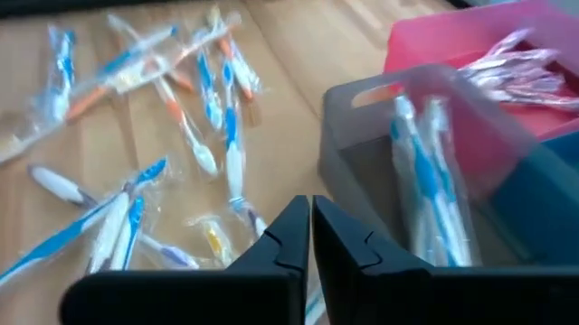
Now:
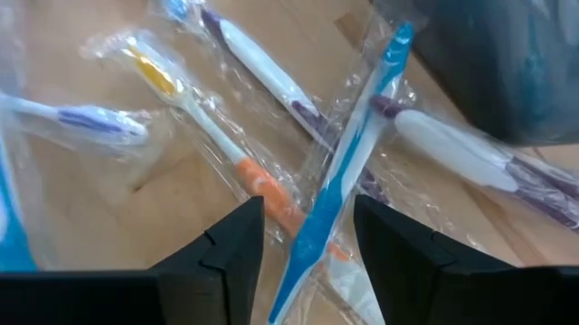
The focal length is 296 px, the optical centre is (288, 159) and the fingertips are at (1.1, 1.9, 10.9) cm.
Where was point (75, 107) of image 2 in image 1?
[170, 247]
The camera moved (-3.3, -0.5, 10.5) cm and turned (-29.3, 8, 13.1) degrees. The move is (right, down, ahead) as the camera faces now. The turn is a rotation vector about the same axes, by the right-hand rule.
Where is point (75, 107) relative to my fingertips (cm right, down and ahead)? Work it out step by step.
In image 1: (170, 247)
Lens distortion: small
With the camera's turn undone = (170, 247) rotated by (29.3, -8, -13.1) degrees = (131, 124)
Disparity in x = 131 - 75 = 56 px
Pixels from centre = 131 - 288 = -157 px
Depth = (focal length · move right - pixels from centre · move ahead) / disparity = (296 · (-3.3) - (-157) · 10.5) / 56 = (-976.8 - (-1648.5)) / 56 = 671.7 / 56 = 12.0 cm
Right of the camera ≈ -8.8 cm
Down from the camera ≈ -2.1 cm
From the fingertips = (right, down, depth) - fingertips = (-8.8, -2.1, 12.0) - (1.1, 1.9, 10.9) = (-9.9, -4.0, 1.1) cm
Between the fingers? no
